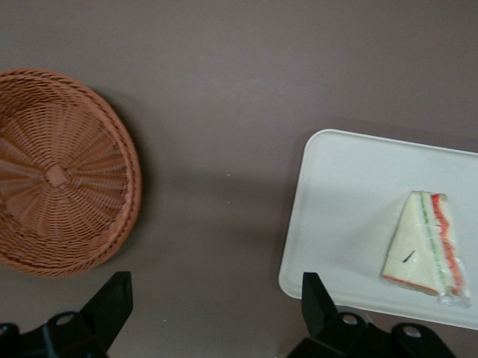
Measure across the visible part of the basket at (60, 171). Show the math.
Real span ≈ 27.4 cm
Edges: (70, 78), (70, 274)
Apparent span = 274 − 78 = 196 px
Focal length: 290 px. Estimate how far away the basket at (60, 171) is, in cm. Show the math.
Distance = focal length × real span / apparent span = 290 × 27.4 / 196 = 40.5 cm
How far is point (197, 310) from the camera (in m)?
0.48
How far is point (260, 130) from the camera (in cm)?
42.1
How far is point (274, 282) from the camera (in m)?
0.46
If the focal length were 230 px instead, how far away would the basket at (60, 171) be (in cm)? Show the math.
Distance = focal length × real span / apparent span = 230 × 27.4 / 196 = 32.2 cm
